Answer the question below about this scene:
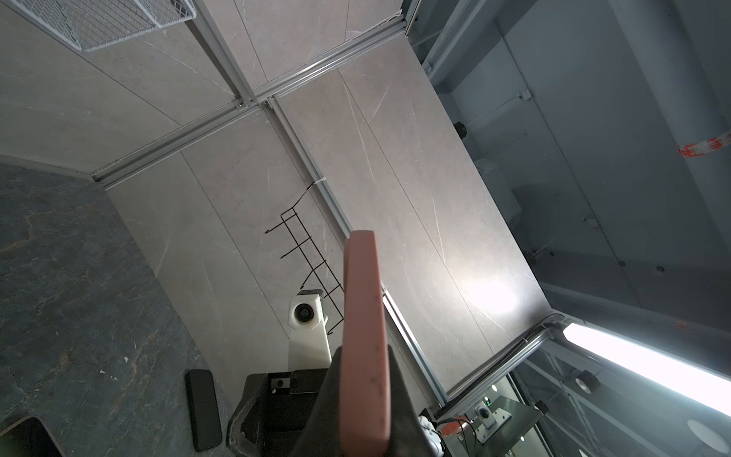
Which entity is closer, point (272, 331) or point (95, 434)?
point (95, 434)

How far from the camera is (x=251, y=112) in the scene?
29.50 inches

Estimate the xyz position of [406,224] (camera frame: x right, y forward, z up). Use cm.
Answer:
(12.8, 80.4, -2.2)

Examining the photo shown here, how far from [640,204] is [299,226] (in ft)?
10.412

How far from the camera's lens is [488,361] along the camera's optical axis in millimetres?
818

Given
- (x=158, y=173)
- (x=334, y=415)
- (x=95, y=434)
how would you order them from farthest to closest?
(x=158, y=173) > (x=95, y=434) > (x=334, y=415)

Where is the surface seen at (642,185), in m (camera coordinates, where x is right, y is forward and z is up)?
(2.468, 2.271, 0.257)

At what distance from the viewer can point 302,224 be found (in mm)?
748

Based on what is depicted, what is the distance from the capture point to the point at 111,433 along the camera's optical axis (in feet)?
1.266

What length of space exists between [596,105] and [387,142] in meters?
2.612

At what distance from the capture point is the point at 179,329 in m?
0.624

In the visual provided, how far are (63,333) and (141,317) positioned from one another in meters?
0.150

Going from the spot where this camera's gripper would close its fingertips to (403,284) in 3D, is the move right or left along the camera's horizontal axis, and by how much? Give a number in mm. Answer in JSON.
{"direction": "right", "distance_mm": 119}

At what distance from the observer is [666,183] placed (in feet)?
6.934

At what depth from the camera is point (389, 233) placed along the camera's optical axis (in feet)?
2.609

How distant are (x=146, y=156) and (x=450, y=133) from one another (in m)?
0.882

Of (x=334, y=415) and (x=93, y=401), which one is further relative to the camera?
(x=93, y=401)

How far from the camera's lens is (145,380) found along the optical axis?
47.6 cm

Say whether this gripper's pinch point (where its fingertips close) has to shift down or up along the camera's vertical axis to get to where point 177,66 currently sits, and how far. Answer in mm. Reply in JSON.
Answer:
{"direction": "up", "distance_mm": 336}

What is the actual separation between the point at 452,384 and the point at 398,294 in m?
0.315

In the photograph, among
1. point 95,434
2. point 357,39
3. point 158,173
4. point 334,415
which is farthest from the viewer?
point 357,39

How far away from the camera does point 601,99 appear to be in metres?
2.246

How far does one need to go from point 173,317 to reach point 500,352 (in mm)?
944

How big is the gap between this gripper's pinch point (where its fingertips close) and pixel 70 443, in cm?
51.3

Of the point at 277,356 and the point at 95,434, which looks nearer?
the point at 95,434

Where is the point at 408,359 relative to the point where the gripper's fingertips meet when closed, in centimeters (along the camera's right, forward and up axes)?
(13.2, 68.2, -35.4)

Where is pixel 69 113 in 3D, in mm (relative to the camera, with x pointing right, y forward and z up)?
(-550, 474, 179)
